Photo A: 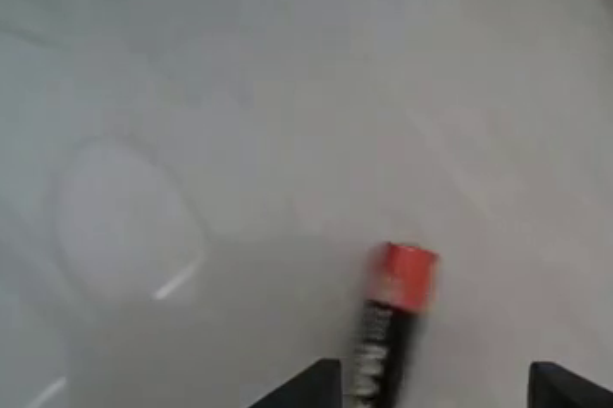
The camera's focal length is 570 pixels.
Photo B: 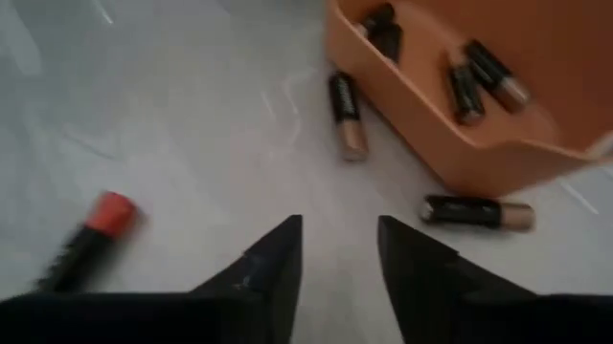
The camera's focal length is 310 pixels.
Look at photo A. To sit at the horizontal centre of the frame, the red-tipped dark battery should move left.
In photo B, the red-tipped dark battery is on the left.
